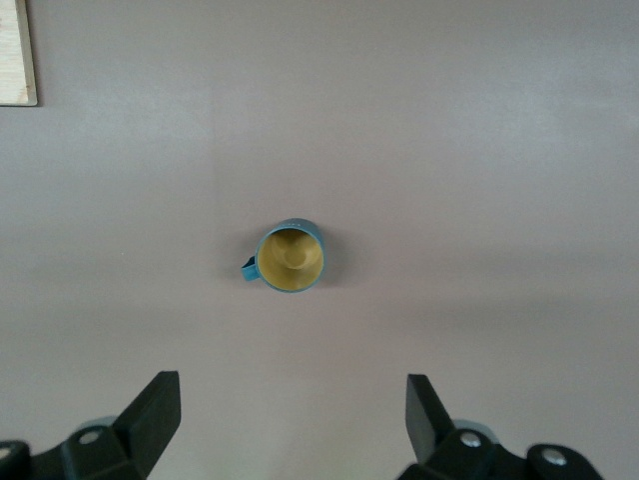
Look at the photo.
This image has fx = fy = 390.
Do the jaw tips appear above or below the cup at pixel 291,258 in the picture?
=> Below
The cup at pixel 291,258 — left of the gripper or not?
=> Yes
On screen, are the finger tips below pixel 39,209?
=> Yes
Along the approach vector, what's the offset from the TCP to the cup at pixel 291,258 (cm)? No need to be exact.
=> 39 cm
